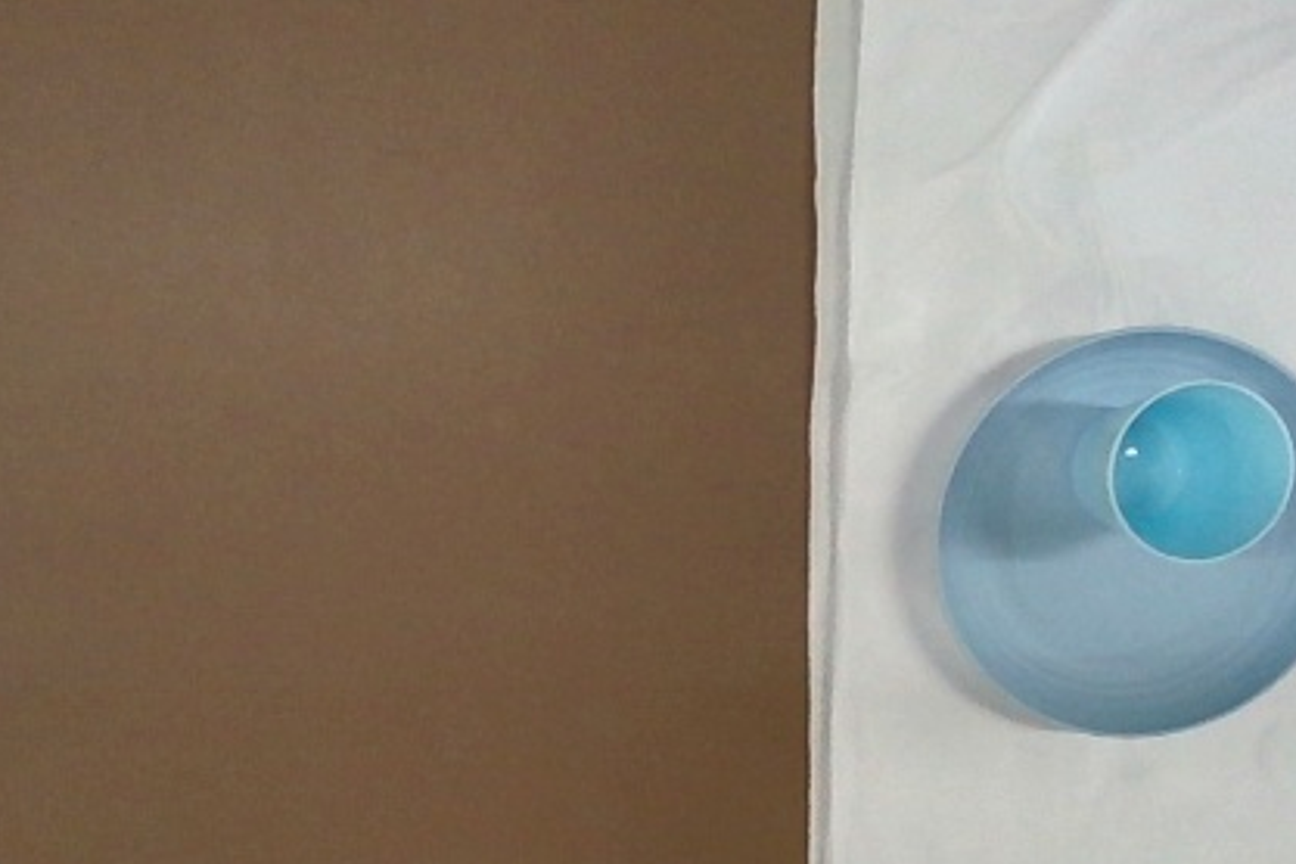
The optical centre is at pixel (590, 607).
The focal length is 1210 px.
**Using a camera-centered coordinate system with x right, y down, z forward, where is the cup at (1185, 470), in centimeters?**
[27.8, -6.4, 56.1]

